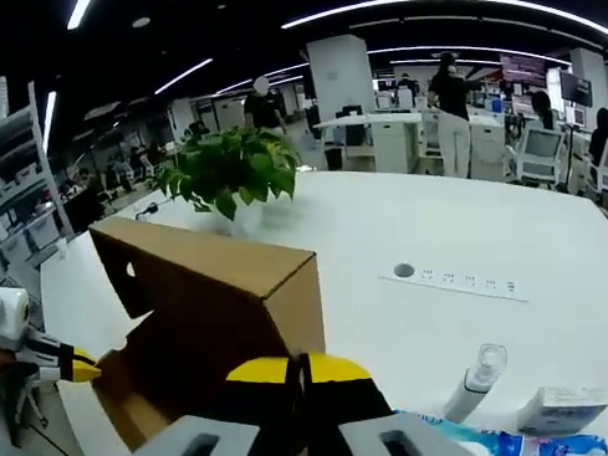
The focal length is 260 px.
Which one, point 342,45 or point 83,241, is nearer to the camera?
point 83,241

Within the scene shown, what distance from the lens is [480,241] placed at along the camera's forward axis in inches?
19.00

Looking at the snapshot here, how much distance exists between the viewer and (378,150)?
9.868 ft

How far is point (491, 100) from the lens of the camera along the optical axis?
11.826 feet

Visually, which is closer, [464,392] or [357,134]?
[464,392]

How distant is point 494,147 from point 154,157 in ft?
21.50

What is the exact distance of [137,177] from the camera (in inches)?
203.52

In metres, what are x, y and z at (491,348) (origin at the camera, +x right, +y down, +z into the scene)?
(0.161, 0.100, 0.163)

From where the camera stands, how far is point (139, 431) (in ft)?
0.70

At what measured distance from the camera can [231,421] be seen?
0.06m

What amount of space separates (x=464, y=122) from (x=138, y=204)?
2793 mm

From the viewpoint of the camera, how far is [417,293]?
40.0 centimetres

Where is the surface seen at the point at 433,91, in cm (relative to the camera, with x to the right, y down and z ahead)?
(129.2, -137.8, 213.6)

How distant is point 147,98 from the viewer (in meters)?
5.08

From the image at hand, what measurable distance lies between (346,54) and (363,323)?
5731 millimetres

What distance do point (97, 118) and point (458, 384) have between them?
7.17 m

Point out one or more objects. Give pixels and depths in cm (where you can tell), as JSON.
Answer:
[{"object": "small clear bottle", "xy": [478, 374]}, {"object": "white carton", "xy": [558, 408]}, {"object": "shoe box", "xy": [210, 318]}, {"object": "lid", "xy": [204, 262]}, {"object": "inset socket strip", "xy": [459, 281], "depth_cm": 39.8}]

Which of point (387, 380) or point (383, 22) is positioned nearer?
point (387, 380)
